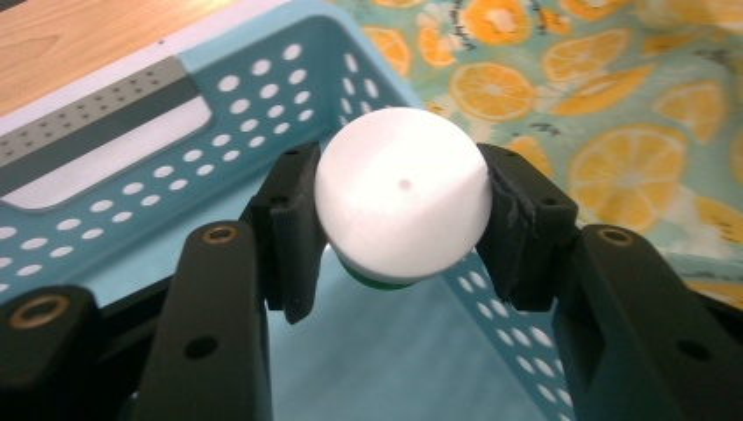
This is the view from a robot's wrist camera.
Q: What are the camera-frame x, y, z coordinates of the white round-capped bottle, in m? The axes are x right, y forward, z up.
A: 0.006, 0.080, 0.001
